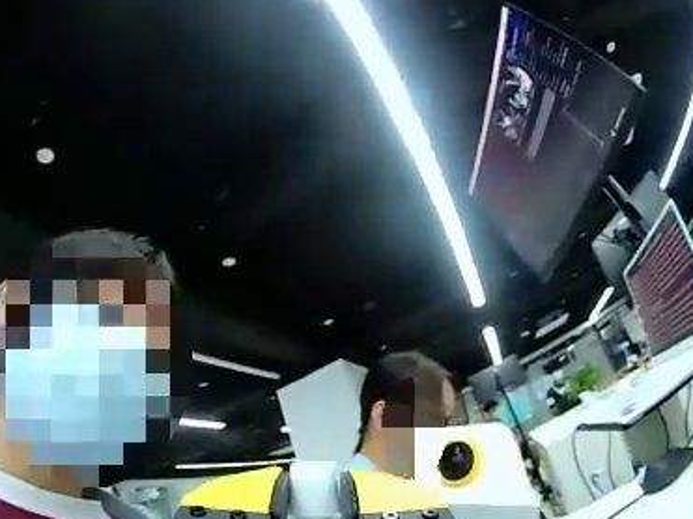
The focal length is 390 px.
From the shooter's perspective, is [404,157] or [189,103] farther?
[404,157]

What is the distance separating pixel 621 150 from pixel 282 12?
1.739 metres

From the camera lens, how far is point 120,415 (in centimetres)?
23.7

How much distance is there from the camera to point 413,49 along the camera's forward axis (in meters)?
2.159

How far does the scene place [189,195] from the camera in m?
2.415

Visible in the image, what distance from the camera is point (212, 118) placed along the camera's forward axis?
2.060 m

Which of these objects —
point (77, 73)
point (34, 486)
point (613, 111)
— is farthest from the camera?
point (77, 73)

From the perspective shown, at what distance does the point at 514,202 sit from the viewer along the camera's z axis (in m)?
0.950

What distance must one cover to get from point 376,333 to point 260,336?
56.17 inches

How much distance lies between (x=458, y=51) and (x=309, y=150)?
1186 mm

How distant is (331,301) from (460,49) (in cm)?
257.2

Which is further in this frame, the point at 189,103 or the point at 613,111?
the point at 189,103

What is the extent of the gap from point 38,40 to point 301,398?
4.726m

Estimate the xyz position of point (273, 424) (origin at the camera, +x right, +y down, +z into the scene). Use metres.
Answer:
(-1.069, 2.462, 5.441)

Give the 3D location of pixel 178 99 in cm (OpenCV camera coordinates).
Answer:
(-89.8, -89.6, 189.7)

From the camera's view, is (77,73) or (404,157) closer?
(77,73)

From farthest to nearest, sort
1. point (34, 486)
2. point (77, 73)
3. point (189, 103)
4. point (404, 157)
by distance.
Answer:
point (404, 157), point (189, 103), point (77, 73), point (34, 486)

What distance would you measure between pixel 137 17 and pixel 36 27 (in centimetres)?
53.8

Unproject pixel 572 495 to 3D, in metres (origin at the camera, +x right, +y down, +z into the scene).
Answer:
(1.206, 1.177, 1.520)

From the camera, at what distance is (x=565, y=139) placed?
697 mm

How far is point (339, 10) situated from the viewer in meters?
1.527

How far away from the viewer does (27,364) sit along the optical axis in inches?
8.08

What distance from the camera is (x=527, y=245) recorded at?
961 mm
